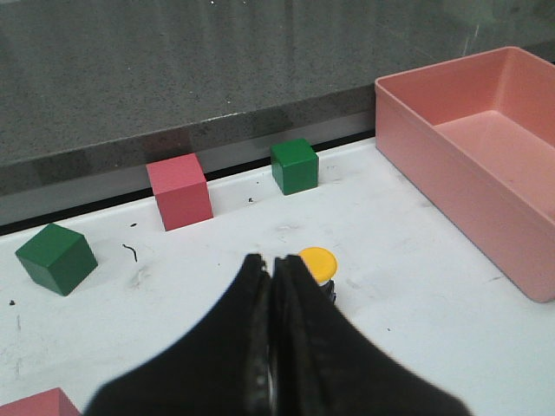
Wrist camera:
Hey, how wide's the green cube near (56, 257)?
[A] 0.070 metres [B] 0.150 metres
-> A
The pink cube near (178, 181): how wide?
[A] 0.058 metres [B] 0.121 metres
-> A
What's the real length of the pink cube near (178, 181), longest dimension?
[A] 0.018 metres [B] 0.049 metres [C] 0.030 metres [D] 0.081 metres
-> D
What distance is the pink cube near (178, 181) from the camera at?
[A] 0.794 metres [B] 0.484 metres
-> B
